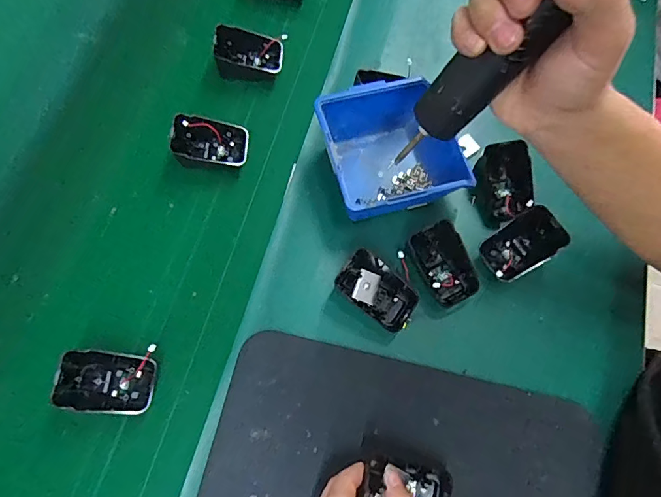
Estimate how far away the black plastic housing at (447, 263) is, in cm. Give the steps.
Endpoints: (426, 227), (462, 301)
Actual size ≈ 7.4 cm
Size in pixels = √((462 - 426)² + (301 - 227)²) = 82 px
Focal length ≈ 440 px
Depth = focal length × actual size / size in pixels = 440 × 7.4 / 82 = 39.7 cm
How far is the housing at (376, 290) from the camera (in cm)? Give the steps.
Endpoints: (345, 264), (410, 316)
Actual size ≈ 7.2 cm
Size in pixels = √((410 - 345)² + (316 - 264)²) = 83 px
Depth = focal length × actual size / size in pixels = 440 × 7.2 / 83 = 38.2 cm
